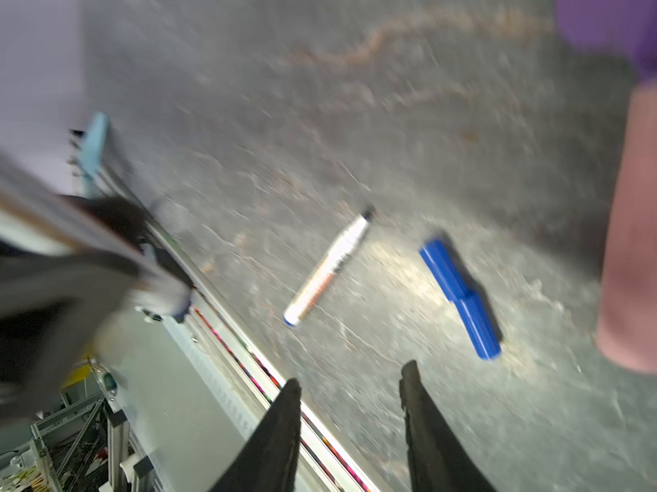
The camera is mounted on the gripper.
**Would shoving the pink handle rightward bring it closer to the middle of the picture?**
no

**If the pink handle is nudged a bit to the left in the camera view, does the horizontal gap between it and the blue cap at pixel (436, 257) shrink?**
yes

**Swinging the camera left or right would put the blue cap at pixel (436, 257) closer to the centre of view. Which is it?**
right

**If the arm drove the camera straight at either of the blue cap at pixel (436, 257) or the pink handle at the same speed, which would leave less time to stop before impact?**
the pink handle

